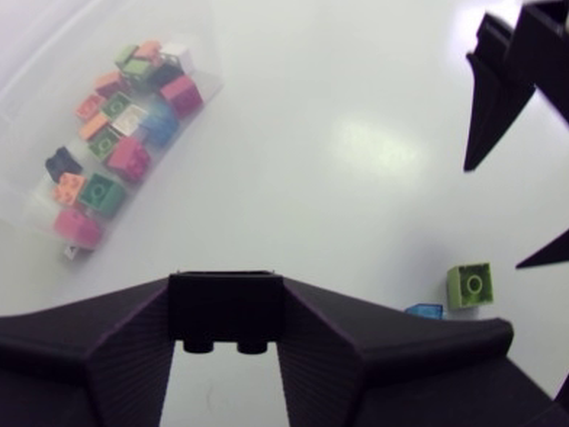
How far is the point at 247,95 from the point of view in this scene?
31.8 centimetres

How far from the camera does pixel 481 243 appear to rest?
0.244 metres

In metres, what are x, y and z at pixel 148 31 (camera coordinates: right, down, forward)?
(-0.090, -0.128, 0.190)

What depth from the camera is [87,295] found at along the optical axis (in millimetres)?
247

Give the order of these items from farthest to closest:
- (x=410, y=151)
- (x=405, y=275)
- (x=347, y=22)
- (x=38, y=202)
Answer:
(x=347, y=22) → (x=410, y=151) → (x=405, y=275) → (x=38, y=202)

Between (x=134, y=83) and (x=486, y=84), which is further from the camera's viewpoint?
(x=134, y=83)

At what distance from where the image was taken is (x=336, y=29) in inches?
13.82

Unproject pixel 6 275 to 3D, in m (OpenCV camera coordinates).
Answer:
(-0.295, 0.074, 0.258)

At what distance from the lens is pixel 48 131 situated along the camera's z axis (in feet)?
0.509

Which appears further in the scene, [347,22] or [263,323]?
[347,22]

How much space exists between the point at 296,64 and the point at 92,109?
0.741 ft

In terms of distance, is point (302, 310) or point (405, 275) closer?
point (302, 310)

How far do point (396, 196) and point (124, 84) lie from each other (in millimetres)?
230

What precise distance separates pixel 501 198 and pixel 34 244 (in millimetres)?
464

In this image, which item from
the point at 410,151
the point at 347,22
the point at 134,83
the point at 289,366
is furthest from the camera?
the point at 347,22

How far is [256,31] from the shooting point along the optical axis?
36.0 cm

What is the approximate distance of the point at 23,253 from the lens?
267 mm

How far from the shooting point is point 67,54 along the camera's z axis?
135 millimetres

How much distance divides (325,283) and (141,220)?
16.7 cm

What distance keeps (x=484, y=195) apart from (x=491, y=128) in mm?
112

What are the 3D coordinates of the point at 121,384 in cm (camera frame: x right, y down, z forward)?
(-2.8, 3.2, 4.9)

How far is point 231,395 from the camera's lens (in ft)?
0.702

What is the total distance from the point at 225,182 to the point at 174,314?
0.659 ft
